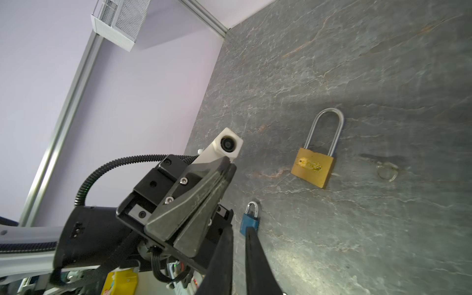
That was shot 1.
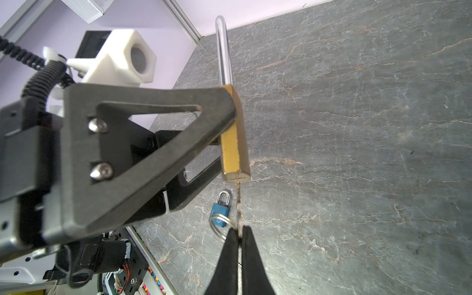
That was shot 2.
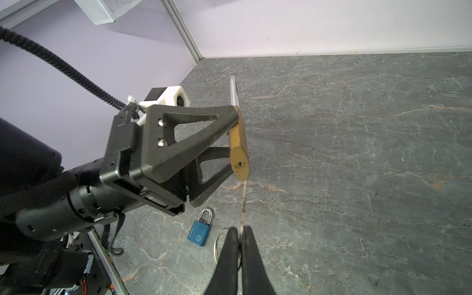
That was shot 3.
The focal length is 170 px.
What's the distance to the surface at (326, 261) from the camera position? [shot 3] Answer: 242 mm
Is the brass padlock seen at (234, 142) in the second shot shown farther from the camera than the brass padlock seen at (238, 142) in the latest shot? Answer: No
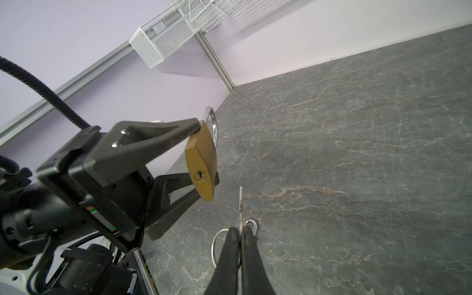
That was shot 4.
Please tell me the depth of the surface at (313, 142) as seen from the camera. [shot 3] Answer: 353 mm
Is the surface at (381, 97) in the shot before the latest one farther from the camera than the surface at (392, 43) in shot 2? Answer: Yes
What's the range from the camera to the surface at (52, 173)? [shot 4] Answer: 105 mm
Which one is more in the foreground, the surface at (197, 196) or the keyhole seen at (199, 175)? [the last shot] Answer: The keyhole seen at (199, 175)
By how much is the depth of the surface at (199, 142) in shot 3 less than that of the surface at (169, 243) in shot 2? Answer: 246 mm
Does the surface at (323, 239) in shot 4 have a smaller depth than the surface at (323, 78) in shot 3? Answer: Yes
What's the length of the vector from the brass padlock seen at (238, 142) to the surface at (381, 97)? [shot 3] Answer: 384 mm
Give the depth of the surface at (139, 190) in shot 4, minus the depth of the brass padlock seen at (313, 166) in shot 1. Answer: -92 mm
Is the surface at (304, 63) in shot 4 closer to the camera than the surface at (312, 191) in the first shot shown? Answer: No
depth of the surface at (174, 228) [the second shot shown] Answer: 384 mm
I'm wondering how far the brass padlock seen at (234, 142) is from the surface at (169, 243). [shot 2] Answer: 398 mm
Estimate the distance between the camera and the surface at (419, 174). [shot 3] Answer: 258 mm
